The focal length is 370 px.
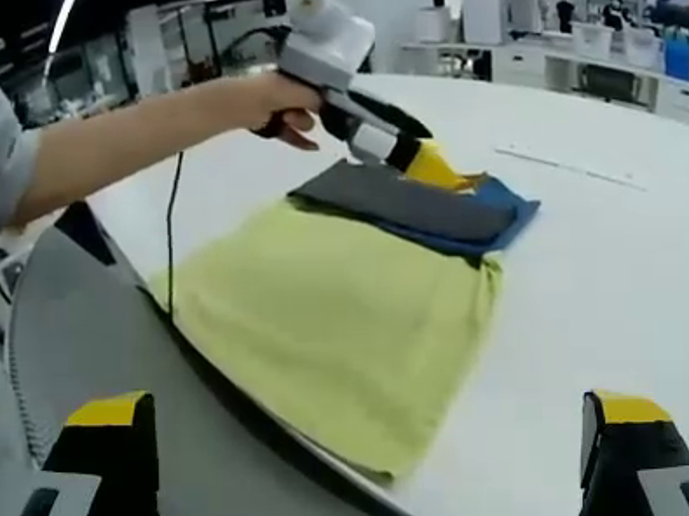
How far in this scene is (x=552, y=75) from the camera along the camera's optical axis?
2.045m

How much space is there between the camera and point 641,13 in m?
3.547

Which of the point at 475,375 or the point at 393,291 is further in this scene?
the point at 393,291

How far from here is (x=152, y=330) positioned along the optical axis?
1.208 feet

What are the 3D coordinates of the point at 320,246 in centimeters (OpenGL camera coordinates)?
(-2.9, 1.4, -44.4)

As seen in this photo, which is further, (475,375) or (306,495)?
(475,375)

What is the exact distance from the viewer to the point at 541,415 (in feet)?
0.750

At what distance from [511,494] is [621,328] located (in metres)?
0.189

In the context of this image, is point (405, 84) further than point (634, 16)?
No

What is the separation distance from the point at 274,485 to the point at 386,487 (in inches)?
3.23

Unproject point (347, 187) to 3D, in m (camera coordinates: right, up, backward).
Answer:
(0.005, 0.105, -0.543)

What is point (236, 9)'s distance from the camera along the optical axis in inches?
206.23

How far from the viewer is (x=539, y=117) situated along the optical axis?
75.4cm

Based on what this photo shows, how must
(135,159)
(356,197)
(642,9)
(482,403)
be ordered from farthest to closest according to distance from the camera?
(642,9) > (356,197) > (135,159) > (482,403)

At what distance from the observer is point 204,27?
17.579ft

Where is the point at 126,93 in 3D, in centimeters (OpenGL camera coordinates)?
(-376.5, 271.2, -502.8)

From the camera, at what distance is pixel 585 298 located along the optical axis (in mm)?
306

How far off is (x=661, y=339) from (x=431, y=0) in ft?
12.432

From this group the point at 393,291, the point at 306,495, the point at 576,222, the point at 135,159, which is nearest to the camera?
the point at 306,495

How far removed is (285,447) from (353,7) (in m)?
3.226

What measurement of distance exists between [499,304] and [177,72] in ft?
22.631

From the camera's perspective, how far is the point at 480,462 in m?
0.212

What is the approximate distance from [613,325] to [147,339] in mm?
471
